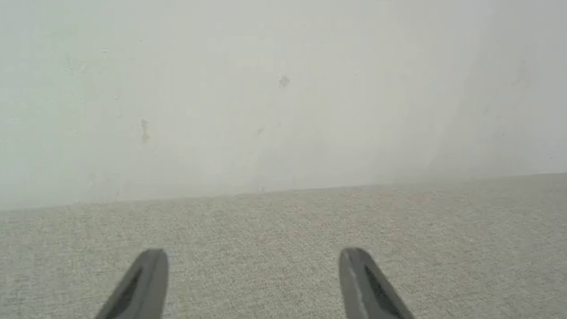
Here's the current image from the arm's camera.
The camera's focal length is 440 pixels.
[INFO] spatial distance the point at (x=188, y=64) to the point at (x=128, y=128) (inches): 3.1
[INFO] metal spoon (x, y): Not in the image
